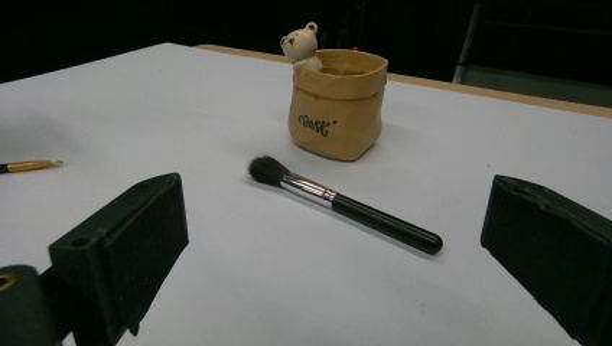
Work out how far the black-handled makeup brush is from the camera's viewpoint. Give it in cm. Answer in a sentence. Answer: From where the picture was taken, the black-handled makeup brush is about 20.9 cm away.
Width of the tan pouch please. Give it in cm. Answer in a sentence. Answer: To fit around the tan pouch, the fingers should spread 7.4 cm.
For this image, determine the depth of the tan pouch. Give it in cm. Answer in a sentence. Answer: The distance between the lens and the tan pouch is 24.5 cm.
